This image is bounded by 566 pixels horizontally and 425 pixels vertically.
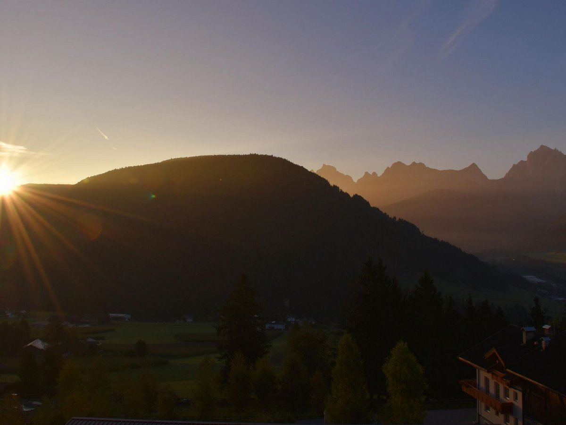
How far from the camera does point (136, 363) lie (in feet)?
204

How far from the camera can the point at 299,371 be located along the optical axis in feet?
125

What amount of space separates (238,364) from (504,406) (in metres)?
20.8

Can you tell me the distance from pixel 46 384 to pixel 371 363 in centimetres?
3446

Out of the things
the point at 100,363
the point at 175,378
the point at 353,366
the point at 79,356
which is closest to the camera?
the point at 353,366

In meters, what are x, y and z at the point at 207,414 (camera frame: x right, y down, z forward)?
(-5.85, 15.62, 34.84)

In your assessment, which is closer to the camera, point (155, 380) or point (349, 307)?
point (155, 380)

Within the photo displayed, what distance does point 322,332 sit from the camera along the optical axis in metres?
43.5

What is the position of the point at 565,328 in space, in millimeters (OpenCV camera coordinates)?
(36348, 14885, 57938)

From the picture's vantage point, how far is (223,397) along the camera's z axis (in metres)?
39.3

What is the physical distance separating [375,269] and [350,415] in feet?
47.6

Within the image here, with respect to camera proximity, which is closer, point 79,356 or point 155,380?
point 155,380

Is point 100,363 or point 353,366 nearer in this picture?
point 353,366

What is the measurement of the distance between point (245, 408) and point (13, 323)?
56.9 metres

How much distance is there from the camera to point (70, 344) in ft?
226

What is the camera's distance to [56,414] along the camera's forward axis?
33031 mm

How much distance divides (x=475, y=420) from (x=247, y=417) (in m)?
17.2

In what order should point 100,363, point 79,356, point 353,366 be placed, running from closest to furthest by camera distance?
point 353,366 < point 100,363 < point 79,356

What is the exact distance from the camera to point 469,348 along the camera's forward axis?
38.1 metres

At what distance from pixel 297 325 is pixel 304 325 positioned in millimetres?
2448

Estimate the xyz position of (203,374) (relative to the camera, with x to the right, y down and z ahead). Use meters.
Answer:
(-6.34, 12.84, 35.72)

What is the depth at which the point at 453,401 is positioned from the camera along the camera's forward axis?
37906mm

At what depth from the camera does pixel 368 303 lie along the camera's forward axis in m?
40.0
